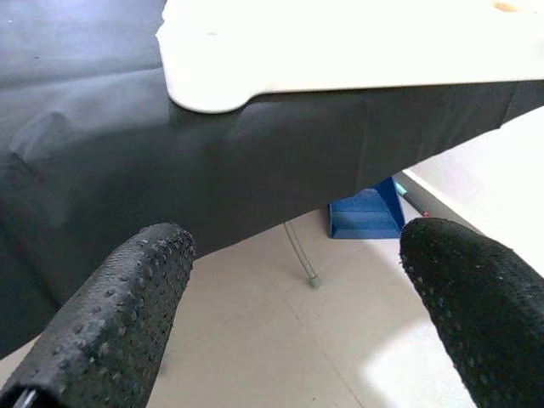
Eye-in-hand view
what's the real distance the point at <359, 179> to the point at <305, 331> Around 62.4 centimeters, point to point.
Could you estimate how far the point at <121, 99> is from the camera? The camera is 23.7 centimeters from the point at <121, 99>.
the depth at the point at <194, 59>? 22.9 centimeters or so.
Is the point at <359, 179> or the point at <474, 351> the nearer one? It looks like the point at <474, 351> is nearer.
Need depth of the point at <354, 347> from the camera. 85.8 centimeters.
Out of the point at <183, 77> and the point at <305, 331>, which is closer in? The point at <183, 77> is the nearer one.
